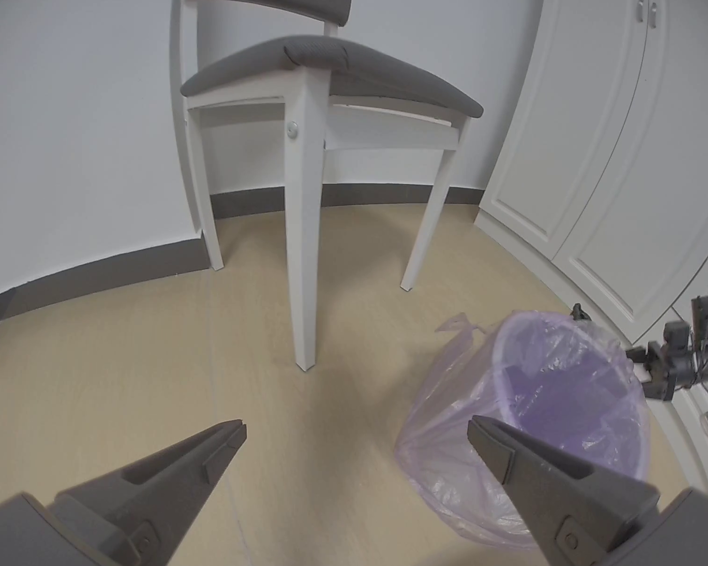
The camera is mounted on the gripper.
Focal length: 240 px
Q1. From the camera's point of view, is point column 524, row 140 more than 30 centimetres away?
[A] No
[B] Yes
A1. [B]

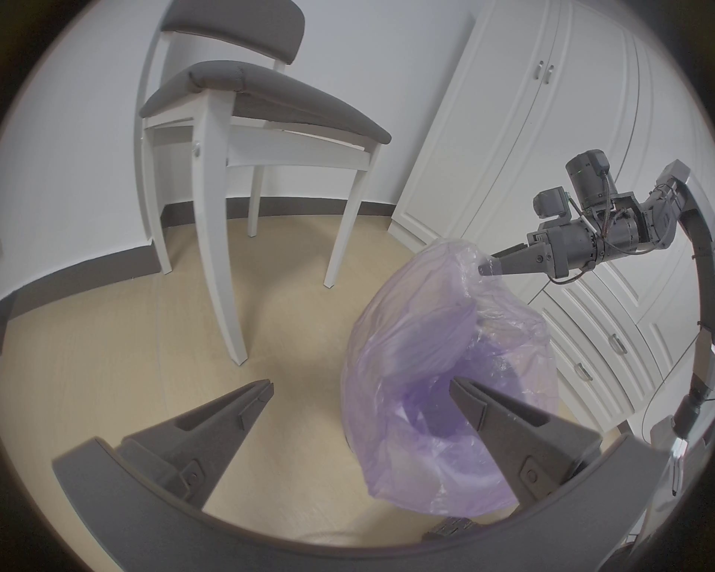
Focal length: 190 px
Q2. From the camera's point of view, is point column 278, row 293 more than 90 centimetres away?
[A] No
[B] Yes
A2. [A]

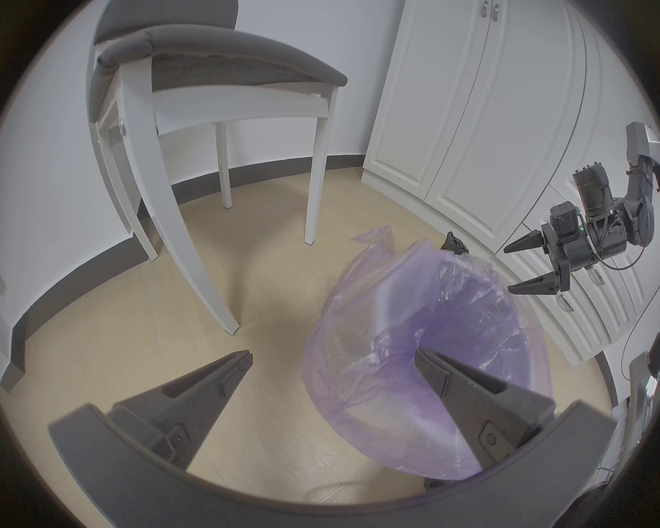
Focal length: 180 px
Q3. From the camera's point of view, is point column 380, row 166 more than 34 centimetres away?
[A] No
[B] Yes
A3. [B]

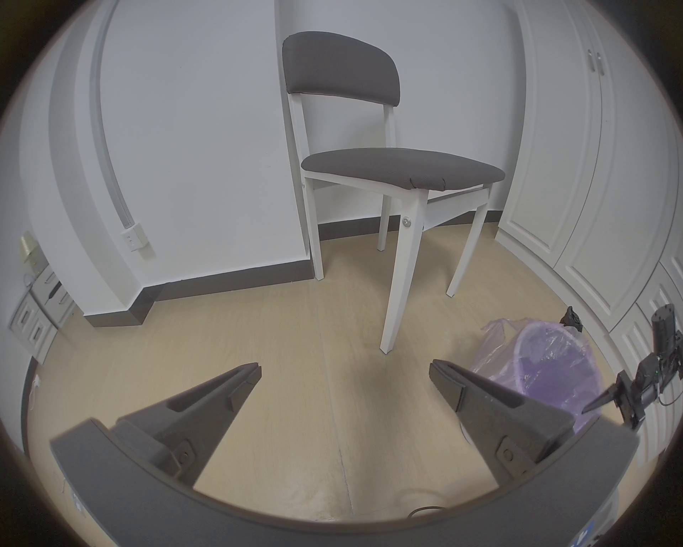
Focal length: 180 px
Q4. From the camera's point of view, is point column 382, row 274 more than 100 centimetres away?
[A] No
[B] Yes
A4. [A]

